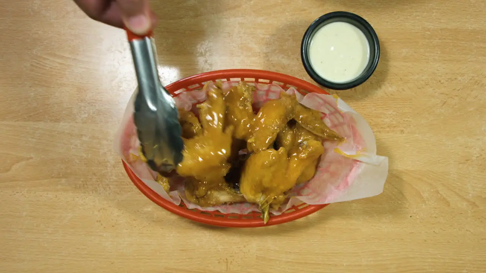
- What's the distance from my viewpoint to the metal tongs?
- roughly 43.6 cm
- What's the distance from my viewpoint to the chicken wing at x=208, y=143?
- roughly 46.3 cm
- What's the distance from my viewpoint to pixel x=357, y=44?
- roughly 50.7 cm
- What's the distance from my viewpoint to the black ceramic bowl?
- roughly 50.2 cm
